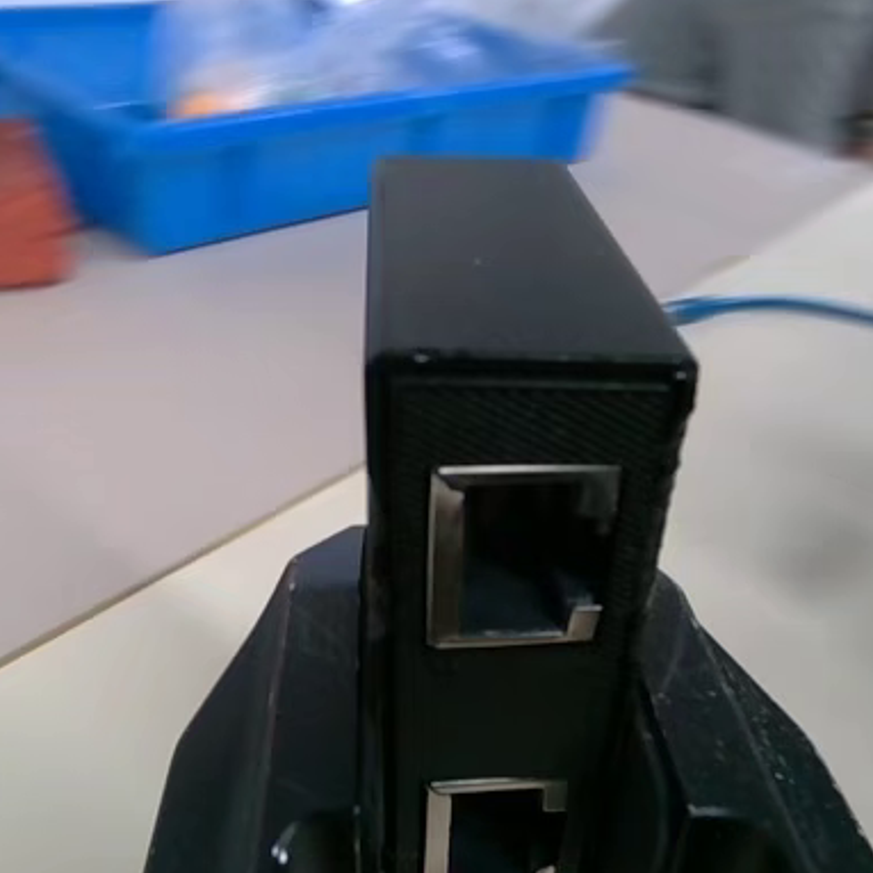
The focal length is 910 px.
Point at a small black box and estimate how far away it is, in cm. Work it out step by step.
Position in the image: (529, 374)
Edges: (368, 543), (658, 547)
Size in the image = √((658 − 368)² + (547 − 543)²) = 290 px
Real size ≈ 2.0 cm
Depth = focal length × real size ÷ size in the image = 910 × 2.0 ÷ 290 = 6.3 cm
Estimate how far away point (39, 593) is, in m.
0.230
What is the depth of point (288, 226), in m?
0.435
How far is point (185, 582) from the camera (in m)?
0.239
